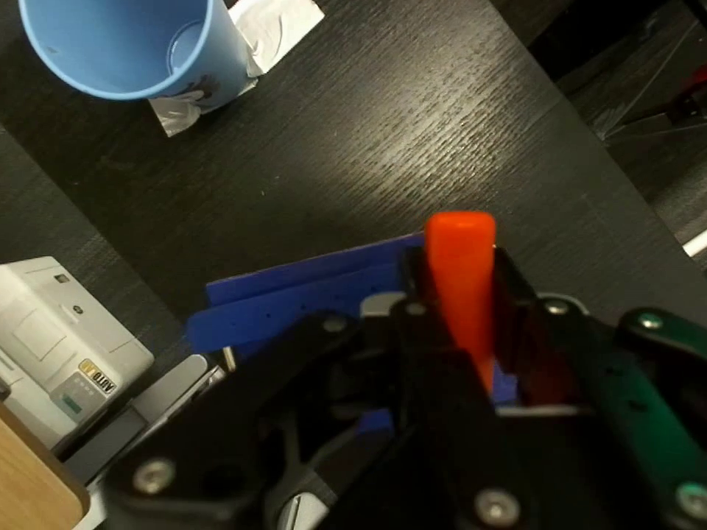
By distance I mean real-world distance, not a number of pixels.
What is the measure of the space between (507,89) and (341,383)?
31.9 centimetres

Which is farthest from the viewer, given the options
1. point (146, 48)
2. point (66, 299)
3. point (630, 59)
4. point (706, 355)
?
point (66, 299)

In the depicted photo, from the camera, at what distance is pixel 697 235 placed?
4.523 feet

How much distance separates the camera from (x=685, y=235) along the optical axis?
4.537 ft

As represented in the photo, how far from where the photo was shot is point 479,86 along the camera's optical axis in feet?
1.248

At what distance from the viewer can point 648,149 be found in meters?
1.355

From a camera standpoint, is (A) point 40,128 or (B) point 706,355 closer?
(B) point 706,355

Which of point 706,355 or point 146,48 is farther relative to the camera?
point 146,48

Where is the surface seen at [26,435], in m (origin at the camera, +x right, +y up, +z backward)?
(-0.444, -0.232, -0.750)

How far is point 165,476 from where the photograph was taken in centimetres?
8.3

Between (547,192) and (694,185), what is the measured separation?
4.039 feet

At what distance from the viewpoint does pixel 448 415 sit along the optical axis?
0.087 meters

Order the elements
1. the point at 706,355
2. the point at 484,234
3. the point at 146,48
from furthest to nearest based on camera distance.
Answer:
the point at 146,48 → the point at 484,234 → the point at 706,355

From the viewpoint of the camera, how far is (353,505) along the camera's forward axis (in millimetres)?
80

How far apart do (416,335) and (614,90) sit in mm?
1338

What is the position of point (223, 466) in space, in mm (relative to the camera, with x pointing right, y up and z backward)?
(-20, -31, -85)

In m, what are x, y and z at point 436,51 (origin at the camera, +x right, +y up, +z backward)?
(0.059, 0.152, -0.379)

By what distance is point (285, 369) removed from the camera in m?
0.109

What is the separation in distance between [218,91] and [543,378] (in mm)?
297

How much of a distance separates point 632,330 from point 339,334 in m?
0.066

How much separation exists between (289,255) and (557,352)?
0.318 m

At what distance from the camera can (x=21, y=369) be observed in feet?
4.181

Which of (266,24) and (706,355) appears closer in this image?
(706,355)
